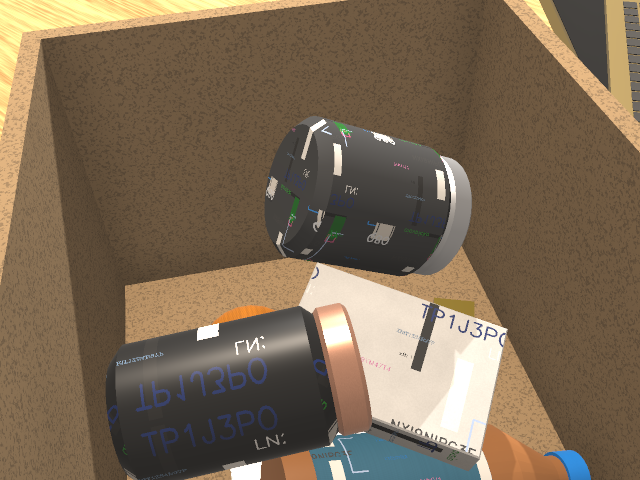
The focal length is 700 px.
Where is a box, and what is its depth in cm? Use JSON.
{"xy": [418, 365], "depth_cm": 35.9}
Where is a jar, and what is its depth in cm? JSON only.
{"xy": [236, 393], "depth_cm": 28.3}
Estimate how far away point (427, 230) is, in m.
0.375
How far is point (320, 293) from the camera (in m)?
0.378
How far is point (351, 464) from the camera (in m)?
0.342
